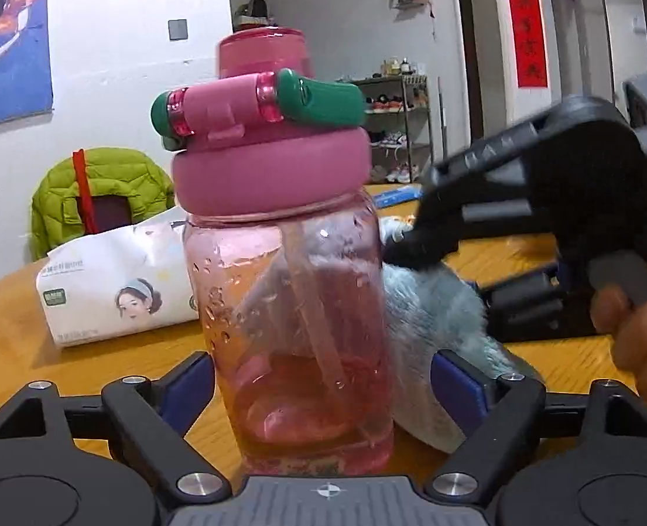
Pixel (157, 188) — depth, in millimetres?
approximately 1414mm
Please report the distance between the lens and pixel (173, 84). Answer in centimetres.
approximately 158.0cm
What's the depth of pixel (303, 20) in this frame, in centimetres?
approximately 331.5cm
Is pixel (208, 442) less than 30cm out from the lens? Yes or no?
yes
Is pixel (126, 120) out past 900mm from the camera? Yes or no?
yes
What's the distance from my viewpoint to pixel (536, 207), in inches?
approximately 6.3in
